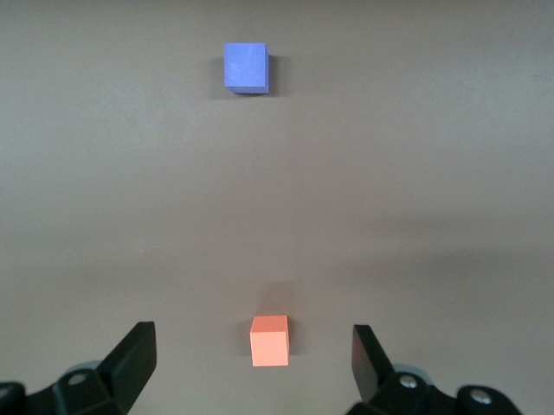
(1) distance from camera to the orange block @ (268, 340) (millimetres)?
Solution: Roughly 563 millimetres.
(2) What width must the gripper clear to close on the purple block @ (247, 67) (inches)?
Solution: The purple block @ (247, 67): about 2.6 inches.
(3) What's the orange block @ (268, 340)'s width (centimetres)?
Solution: Looks like 6.6 centimetres.
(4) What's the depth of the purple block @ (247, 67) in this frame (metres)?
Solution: 0.481 metres or so.
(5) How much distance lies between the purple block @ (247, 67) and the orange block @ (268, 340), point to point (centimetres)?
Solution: That's roughly 43.4 centimetres.
